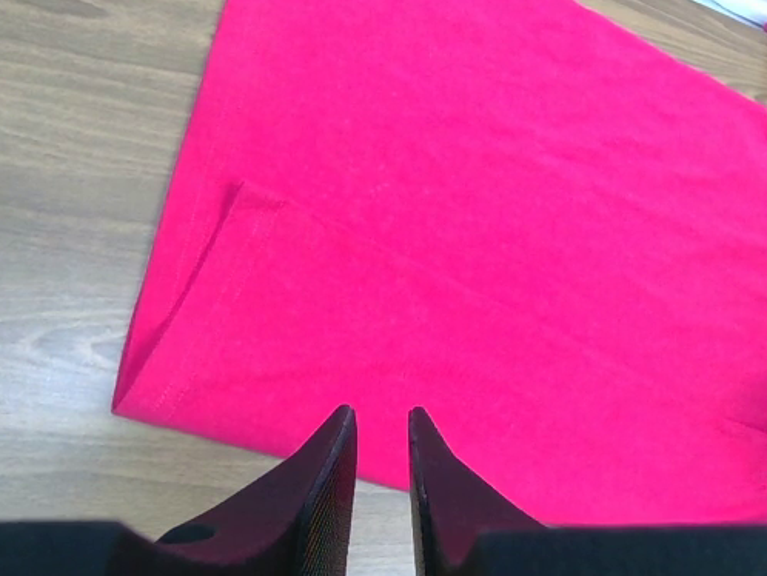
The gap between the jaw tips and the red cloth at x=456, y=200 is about 23 centimetres.
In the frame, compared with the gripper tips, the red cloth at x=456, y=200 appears higher.
